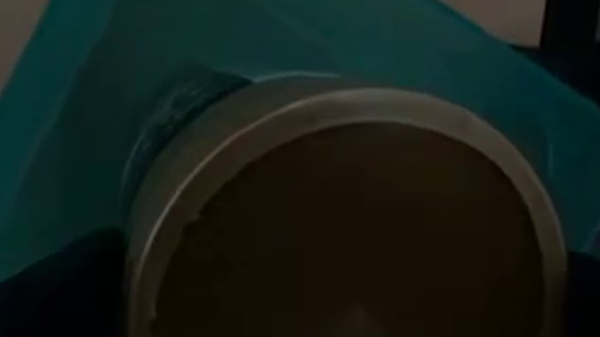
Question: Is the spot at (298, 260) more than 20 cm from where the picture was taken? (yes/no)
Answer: no

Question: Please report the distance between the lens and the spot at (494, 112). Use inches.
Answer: 8.3 in

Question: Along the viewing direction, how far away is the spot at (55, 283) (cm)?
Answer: 7.6 cm

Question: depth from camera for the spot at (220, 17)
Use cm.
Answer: 18.0 cm

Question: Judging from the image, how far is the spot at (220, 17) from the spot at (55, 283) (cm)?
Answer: 12.0 cm

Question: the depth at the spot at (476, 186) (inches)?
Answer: 3.4 in

